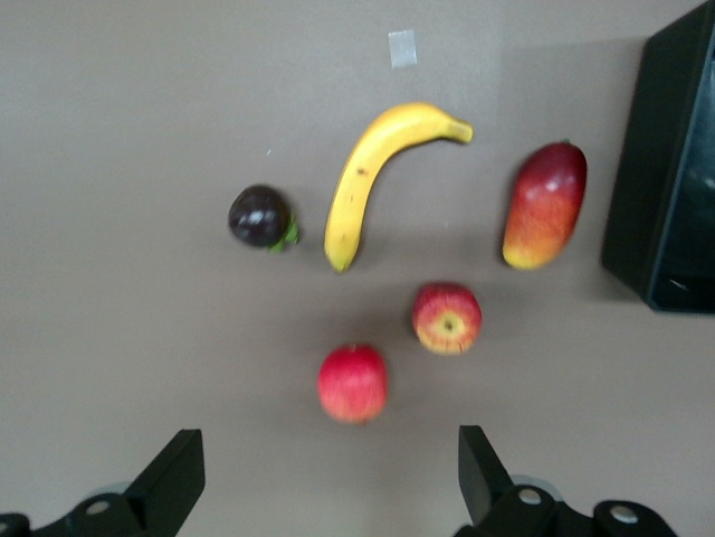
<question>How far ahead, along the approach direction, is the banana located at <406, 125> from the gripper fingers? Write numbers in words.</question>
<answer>twenty-four centimetres</answer>
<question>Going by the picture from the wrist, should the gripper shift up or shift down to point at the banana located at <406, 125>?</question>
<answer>up</answer>
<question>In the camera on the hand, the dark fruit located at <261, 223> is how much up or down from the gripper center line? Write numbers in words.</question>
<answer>up: nine centimetres</answer>
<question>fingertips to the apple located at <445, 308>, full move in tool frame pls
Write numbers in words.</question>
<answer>right: nine centimetres / up: one centimetre / forward: twenty-five centimetres</answer>
